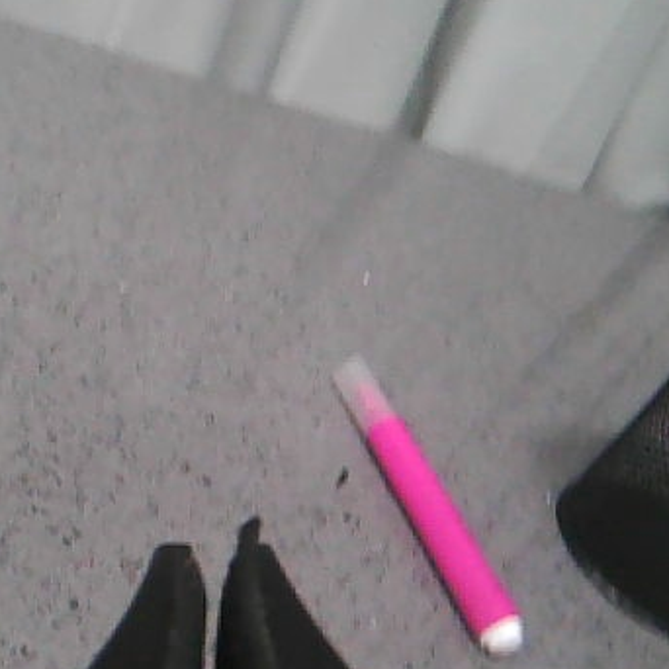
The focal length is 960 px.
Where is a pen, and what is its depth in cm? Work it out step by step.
Location: (433, 511)
Edges: (408, 518), (449, 495)
Size in the image = sqrt((449 - 408)**2 + (518 - 495)**2) = 47 px
Actual size ~ 1.7 cm
Distance = focal length * actual size / size in the image = 960 * 1.7 / 47 = 34.7 cm
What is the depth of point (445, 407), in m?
0.417
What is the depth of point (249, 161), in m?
0.540
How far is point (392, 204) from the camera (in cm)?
55.9
